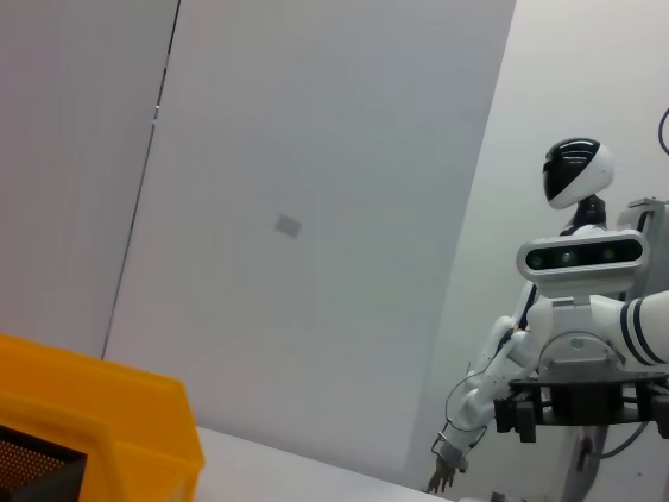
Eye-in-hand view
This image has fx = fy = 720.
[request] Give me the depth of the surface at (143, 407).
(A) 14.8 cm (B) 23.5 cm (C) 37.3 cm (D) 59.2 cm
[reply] (D)
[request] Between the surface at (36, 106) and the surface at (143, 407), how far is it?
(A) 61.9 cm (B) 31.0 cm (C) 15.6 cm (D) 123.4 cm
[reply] (B)
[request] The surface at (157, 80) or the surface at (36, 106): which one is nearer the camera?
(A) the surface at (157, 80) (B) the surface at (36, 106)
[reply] (B)
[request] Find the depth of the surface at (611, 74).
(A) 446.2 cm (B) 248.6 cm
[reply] (B)
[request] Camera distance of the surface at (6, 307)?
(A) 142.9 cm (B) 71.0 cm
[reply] (B)
